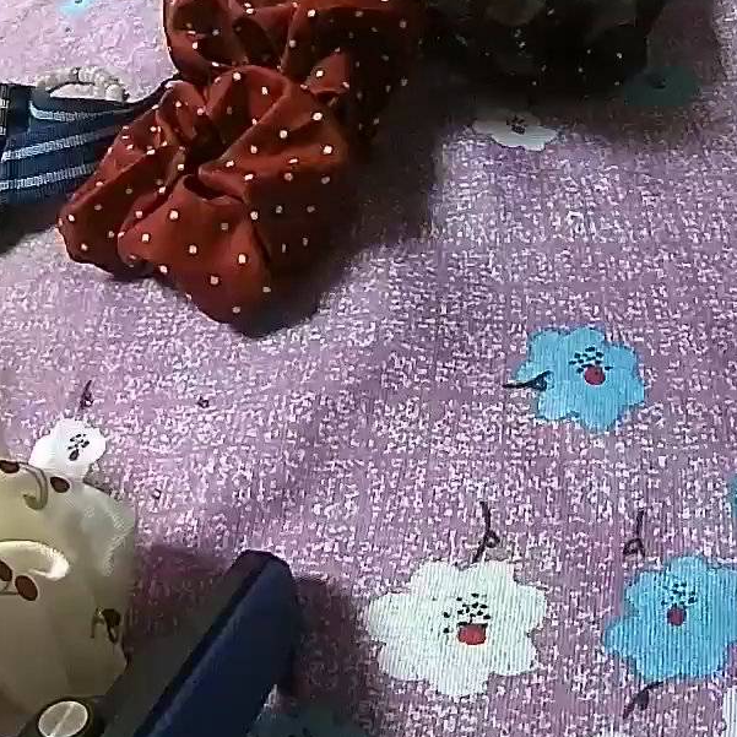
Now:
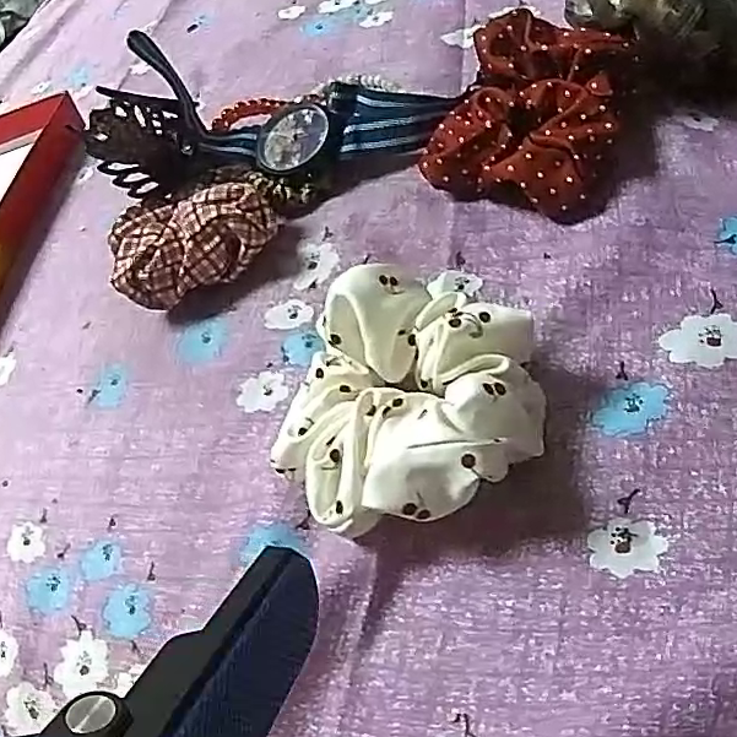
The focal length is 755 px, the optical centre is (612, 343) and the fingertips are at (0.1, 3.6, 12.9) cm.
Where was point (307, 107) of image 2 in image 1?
out of view
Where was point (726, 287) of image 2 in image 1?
[514, 497]
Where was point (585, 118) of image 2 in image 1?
[286, 137]
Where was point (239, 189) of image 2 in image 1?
out of view
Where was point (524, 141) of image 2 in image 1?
[182, 184]
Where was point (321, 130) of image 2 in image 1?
out of view
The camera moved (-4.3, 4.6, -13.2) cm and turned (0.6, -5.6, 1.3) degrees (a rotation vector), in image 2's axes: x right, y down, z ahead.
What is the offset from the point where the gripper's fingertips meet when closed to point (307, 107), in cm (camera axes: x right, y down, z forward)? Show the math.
Match in image 1: out of view, so can't triangulate
Depth by eye ≈ 31.0 cm
Right of the camera ≈ -13.8 cm
Down from the camera ≈ -10.7 cm
From the fingertips = (right, down, depth) − fingertips = (-13.8, -10.7, 31.0) − (0.1, 3.6, 12.9) = (-13.9, -14.3, 18.1) cm
Between the fingers? no
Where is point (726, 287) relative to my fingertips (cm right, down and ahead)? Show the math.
Match in image 1: (514, 497)
Lens distortion: small
Without the rotation = (514, 497) rotated by (-0.6, 5.6, -1.3) degrees = (592, 505)
Parallax in y = 505 − 287 = 218 px
Pixels from centre = 505 − 343 = 162 px
Depth = (focal length × move down − pixels from centre × move ahead) ÷ parallax = (755 × 4.6 − 162 × (-13.2)) ÷ 218 = (3473 − (-2138.4)) ÷ 218 = 5611.4 ÷ 218 = 25.7 cm
Right of the camera = (x − centre x) × depth ÷ focal length = (726 − 612) × 25.7 ÷ 755 = 3.9 cm
Down from the camera = (y − centre y) × depth ÷ focal length = (287 − 343) × 25.7 ÷ 755 = -1.9 cm
From the fingertips = (right, down, depth) − fingertips = (3.9, -1.9, 25.7) − (0.1, 3.6, 12.9) = (3.8, -5.5, 12.8) cm
Between the fingers? no
